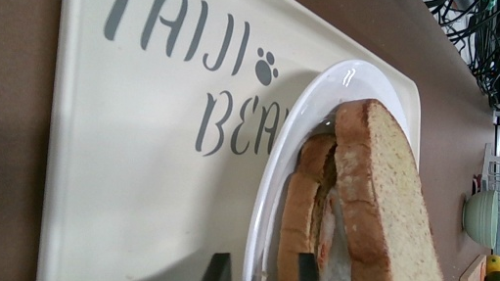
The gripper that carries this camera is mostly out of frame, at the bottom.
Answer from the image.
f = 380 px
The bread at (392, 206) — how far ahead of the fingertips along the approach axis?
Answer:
3.3 cm
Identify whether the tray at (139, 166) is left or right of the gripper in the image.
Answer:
Left
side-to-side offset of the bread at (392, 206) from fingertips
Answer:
Right: 6.5 cm
